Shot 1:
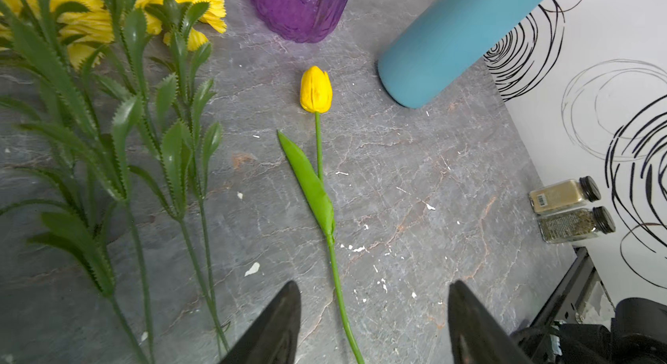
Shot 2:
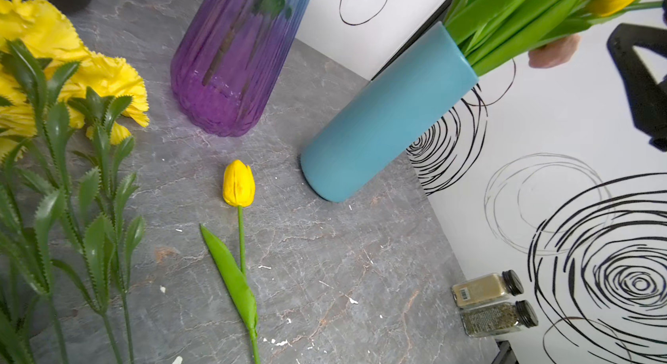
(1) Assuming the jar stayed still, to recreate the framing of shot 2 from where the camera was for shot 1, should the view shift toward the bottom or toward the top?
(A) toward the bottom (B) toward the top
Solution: B
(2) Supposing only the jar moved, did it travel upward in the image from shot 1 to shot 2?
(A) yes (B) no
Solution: B
